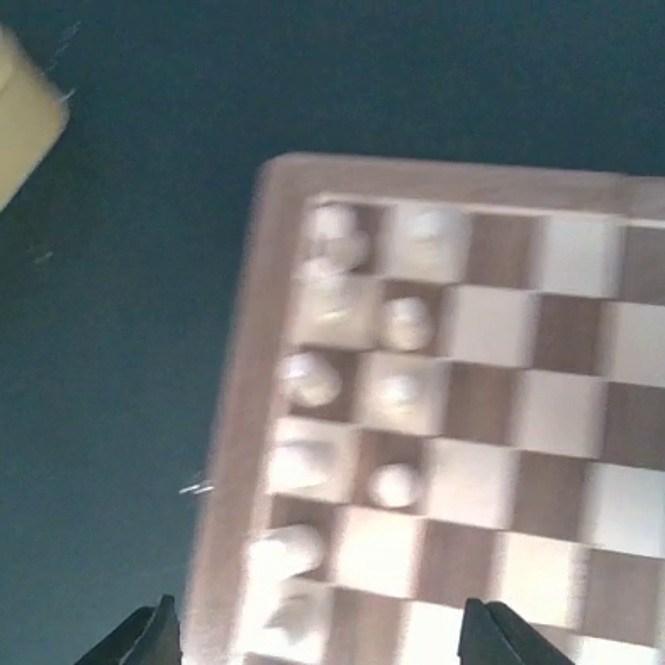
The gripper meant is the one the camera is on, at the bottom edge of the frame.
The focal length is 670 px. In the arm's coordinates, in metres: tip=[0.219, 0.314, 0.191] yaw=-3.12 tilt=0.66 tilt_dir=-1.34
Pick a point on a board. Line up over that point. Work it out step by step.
Board: at (625, 436)
Where the gripper would land: (387, 577)
Error right in the image ≈ 0.087 m
Error up in the image ≈ 0.050 m
Image right, in the arm's axes = (cos(yaw), sin(yaw)) = (cos(-3.12), sin(-3.12)) = (-1.000, -0.022)
Image up, in the arm's axes = (-sin(yaw), cos(yaw)) = (0.022, -1.000)
Move = error right × image right + error up × image up = 0.087 × (-1.000, -0.022) + 0.050 × (0.022, -1.000) = (-0.086, -0.052) m
Goal = tip + move = (0.219, 0.314) + (-0.086, -0.052) = (0.133, 0.262) m
Length of the move = √((-0.086)² + (-0.052)²) = 0.100 m
Lined up before moving (within 0.02 m)? 0.100 ≥ 0.02, so no
